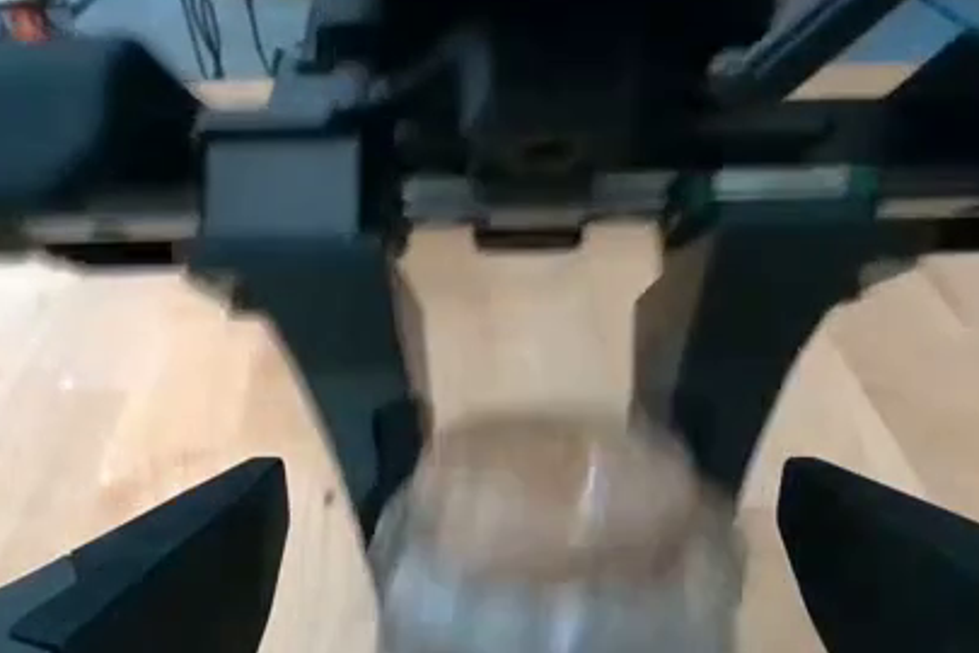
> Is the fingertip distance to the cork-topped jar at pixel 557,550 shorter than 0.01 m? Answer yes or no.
no
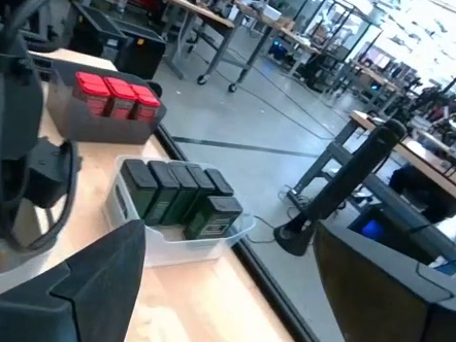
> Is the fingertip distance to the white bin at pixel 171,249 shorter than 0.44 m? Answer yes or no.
yes
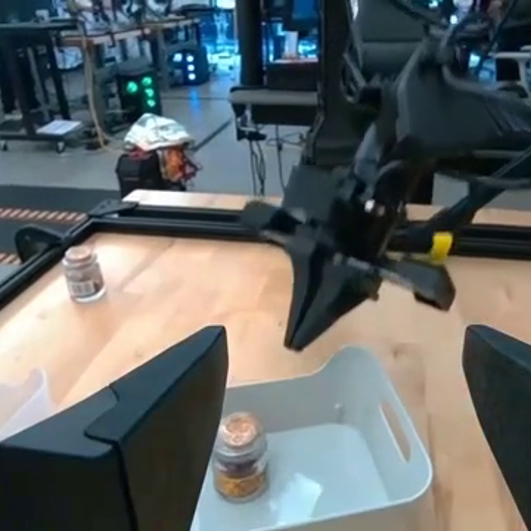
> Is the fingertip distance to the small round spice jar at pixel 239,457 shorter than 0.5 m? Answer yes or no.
yes
